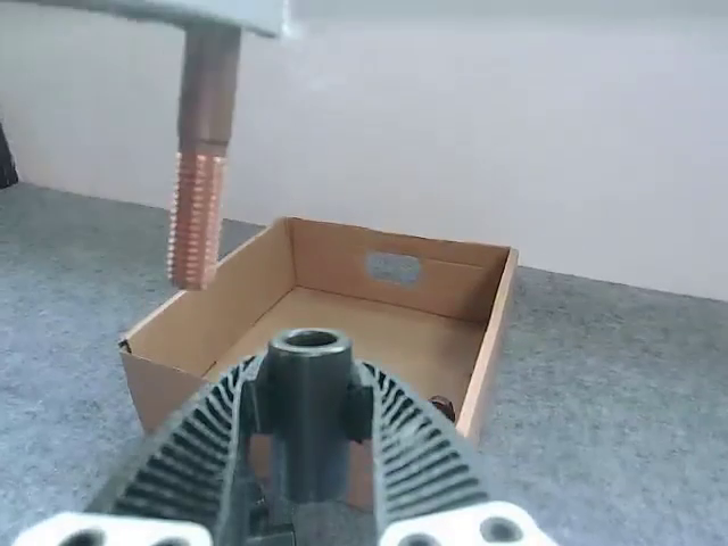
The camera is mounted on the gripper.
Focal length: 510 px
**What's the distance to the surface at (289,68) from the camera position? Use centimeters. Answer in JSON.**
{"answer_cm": 51.2}

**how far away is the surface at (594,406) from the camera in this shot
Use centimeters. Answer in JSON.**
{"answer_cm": 31.3}

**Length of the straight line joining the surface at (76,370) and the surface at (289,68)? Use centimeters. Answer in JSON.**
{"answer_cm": 33.4}

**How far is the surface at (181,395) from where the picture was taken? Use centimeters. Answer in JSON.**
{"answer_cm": 27.7}

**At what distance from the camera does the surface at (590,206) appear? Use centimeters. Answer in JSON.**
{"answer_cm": 45.2}

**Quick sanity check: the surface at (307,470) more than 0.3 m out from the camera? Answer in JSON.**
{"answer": false}

